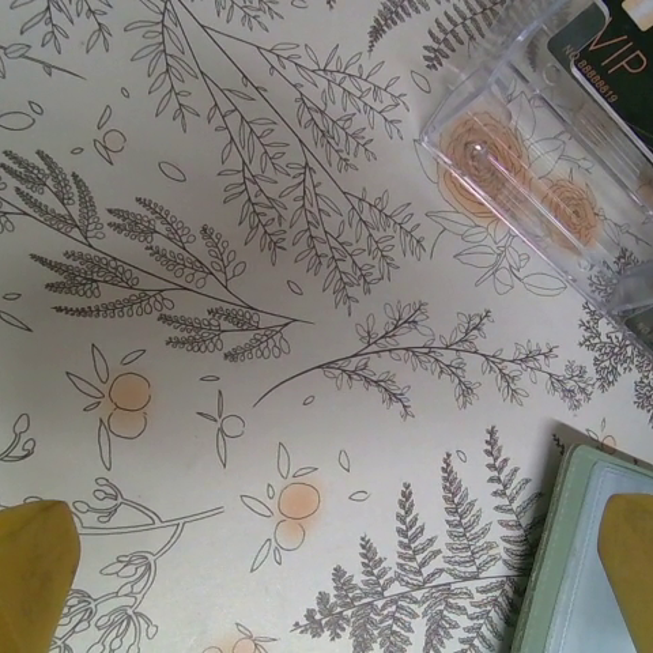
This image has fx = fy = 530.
Q1. how much left or right till im lined up with the fern-printed table cover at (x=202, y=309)
Measure in m. Answer in JSON. Positive means right.
A1. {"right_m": -0.038}

Q2. Based on the wrist camera, what up or down move of the end effector aligns it with the fern-printed table cover? Measure in m. Answer in JSON. Positive means up.
A2. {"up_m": 0.011}

Q3. How far does the hand have to reach forward to get level with the fern-printed table cover? Measure in m. Answer in JSON.
A3. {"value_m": 0.067}

